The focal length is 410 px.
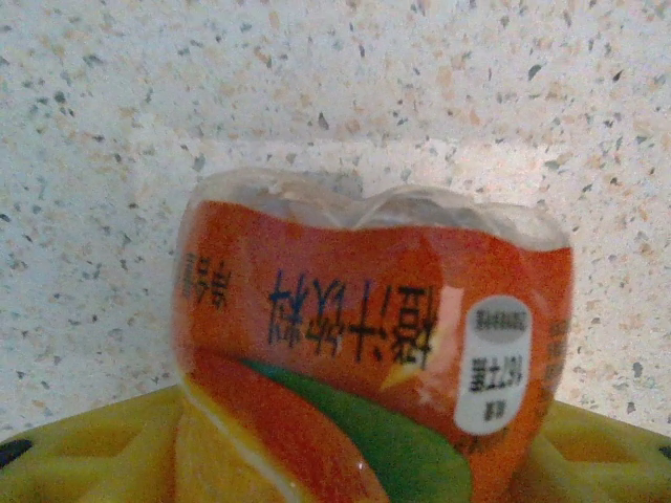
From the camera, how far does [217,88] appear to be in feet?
0.339

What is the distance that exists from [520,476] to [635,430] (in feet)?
0.070

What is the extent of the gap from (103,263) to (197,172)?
34mm

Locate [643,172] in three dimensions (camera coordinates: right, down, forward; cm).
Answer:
(8.7, -2.2, 11.3)

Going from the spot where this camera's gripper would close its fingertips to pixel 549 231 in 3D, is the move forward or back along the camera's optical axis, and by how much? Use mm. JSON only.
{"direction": "forward", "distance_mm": 18}

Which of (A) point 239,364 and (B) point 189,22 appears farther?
(B) point 189,22

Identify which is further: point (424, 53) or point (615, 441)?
point (424, 53)

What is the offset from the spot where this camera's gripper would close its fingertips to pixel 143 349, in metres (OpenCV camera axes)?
(-0.053, -0.008, 0.016)

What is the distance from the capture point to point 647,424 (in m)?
0.122

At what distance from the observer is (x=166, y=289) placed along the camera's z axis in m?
0.108

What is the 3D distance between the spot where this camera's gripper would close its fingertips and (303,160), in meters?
0.060

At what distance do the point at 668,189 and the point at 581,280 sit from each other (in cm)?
3.5

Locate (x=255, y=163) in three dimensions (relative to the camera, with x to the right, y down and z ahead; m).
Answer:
(-0.021, -0.023, 0.106)

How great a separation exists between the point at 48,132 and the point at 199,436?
0.088 meters

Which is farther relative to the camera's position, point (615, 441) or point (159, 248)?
point (159, 248)

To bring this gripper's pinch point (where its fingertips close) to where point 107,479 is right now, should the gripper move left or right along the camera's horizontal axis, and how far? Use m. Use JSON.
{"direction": "left", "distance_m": 0.032}

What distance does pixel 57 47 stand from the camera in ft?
0.327

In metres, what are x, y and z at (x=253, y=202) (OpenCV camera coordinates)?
(-0.012, -0.007, 0.061)

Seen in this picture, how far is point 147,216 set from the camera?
0.346ft

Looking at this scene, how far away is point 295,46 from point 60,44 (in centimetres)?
5.8

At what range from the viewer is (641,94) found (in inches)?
4.37

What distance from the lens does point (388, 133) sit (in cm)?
10.7

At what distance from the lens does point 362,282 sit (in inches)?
2.03

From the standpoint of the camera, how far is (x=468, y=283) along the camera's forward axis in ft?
0.170
